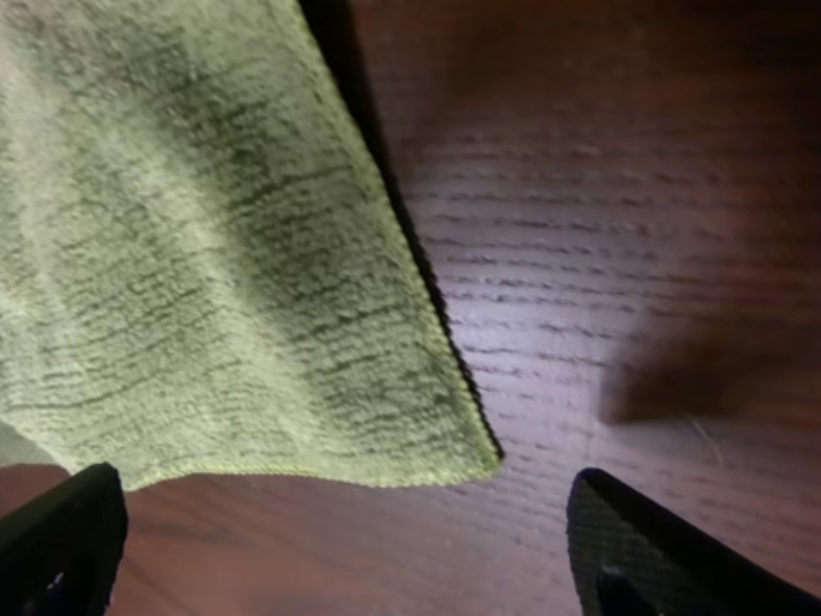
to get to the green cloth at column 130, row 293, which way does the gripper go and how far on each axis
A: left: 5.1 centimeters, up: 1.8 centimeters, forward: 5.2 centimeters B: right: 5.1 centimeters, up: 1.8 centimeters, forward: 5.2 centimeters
A
